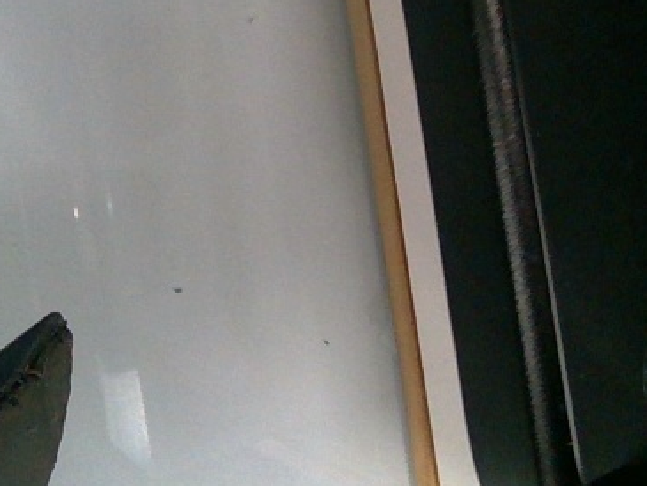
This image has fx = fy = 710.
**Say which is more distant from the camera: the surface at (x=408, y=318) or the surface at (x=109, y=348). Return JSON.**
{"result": "surface at (x=408, y=318)"}

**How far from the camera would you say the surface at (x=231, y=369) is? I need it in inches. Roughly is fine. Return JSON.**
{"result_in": 10}

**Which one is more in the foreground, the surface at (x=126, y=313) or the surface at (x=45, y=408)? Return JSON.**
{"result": "surface at (x=45, y=408)"}

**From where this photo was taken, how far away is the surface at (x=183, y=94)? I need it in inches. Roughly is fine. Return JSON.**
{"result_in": 9}

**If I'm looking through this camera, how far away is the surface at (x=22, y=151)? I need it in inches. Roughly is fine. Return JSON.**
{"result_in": 8}

